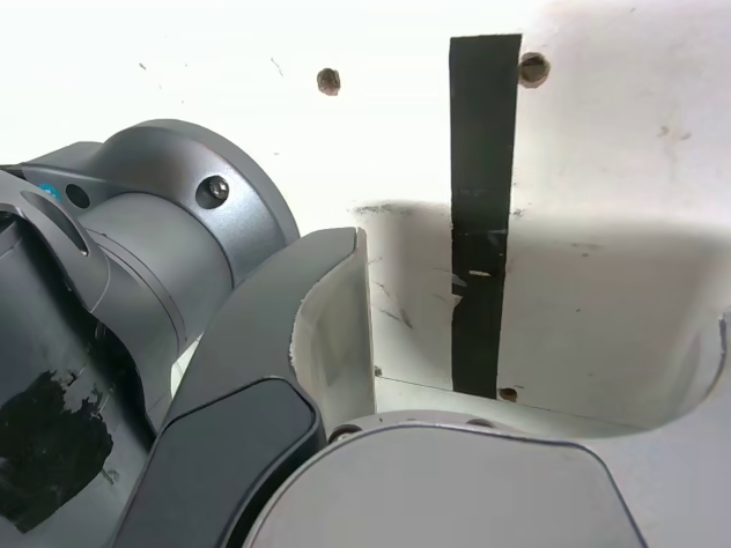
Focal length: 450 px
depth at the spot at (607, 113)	131 millimetres
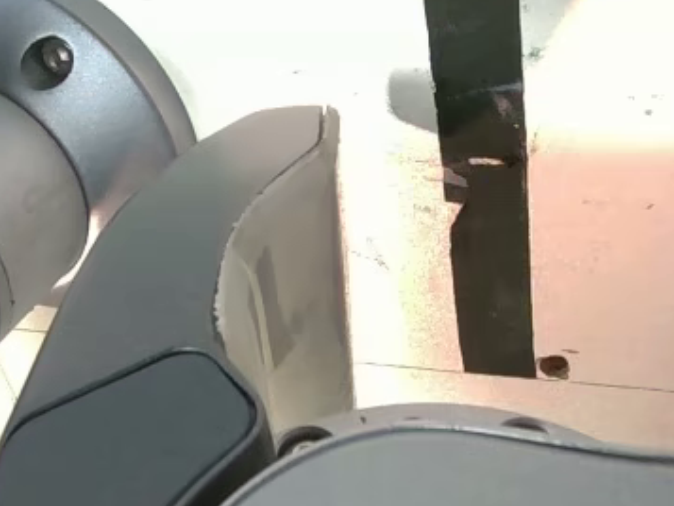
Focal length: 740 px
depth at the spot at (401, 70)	168 millimetres
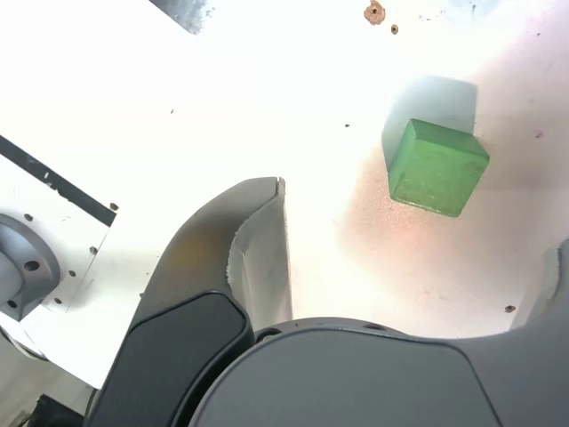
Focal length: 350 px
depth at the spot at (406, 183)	193 millimetres
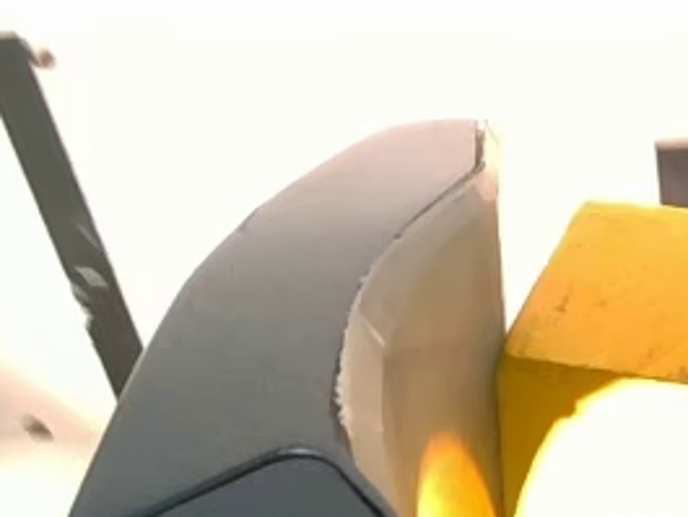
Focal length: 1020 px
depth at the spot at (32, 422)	388 millimetres
